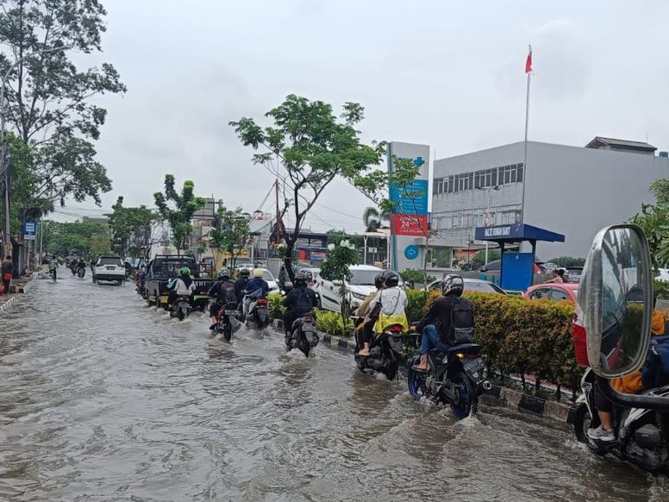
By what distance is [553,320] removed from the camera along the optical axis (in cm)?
860

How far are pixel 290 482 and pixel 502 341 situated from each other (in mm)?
4646

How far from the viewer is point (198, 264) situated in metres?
32.7

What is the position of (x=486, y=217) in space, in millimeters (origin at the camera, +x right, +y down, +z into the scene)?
(10543, -2292, 50665)

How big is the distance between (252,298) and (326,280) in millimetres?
5026

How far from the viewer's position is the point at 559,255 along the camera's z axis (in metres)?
49.5

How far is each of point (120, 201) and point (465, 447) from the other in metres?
69.0

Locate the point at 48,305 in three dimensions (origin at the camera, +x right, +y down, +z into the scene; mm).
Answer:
(-9066, 1757, 24084)

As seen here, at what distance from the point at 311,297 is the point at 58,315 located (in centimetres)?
1007

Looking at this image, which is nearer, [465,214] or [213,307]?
[213,307]

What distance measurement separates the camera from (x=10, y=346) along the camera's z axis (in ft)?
44.7

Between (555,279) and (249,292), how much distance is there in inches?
300

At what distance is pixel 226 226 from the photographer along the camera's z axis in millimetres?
37782

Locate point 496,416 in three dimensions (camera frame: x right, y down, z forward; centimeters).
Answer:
(188, 192, 844)

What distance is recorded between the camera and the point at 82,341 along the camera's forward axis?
14.6 metres

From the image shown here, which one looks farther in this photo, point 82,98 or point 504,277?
point 82,98

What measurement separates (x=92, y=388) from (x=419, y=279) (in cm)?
2305

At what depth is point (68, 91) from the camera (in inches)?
1571

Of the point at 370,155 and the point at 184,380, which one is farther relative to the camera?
the point at 370,155

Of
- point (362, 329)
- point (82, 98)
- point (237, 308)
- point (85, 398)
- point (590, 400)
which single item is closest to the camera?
point (590, 400)

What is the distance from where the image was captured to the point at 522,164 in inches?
1910

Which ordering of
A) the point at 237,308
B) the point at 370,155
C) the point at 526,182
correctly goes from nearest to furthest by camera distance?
the point at 237,308, the point at 370,155, the point at 526,182

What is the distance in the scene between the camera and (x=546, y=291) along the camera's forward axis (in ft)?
44.5
